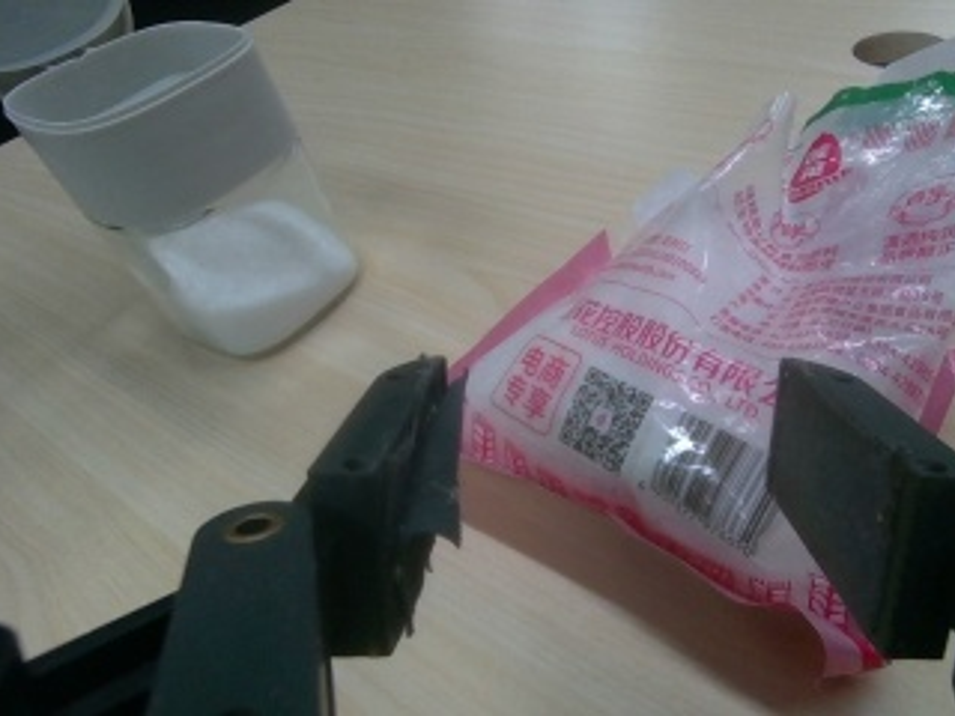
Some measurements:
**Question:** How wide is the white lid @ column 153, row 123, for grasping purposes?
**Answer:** 7.5 cm

